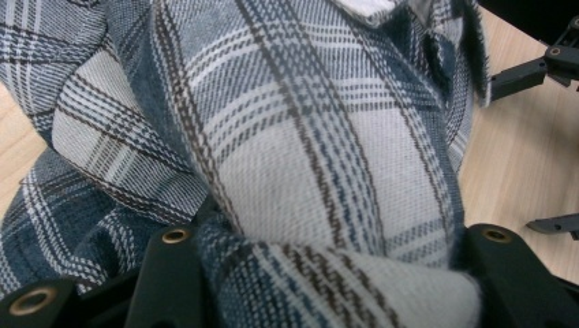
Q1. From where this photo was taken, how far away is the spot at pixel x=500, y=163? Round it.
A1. About 8 inches

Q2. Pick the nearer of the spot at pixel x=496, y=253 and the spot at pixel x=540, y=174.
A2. The spot at pixel x=496, y=253

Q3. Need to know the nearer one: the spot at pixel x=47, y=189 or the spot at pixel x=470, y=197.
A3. The spot at pixel x=47, y=189

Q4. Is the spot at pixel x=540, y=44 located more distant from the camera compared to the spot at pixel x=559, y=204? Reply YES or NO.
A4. YES

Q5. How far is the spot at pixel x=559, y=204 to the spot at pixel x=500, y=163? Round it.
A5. About 2 inches

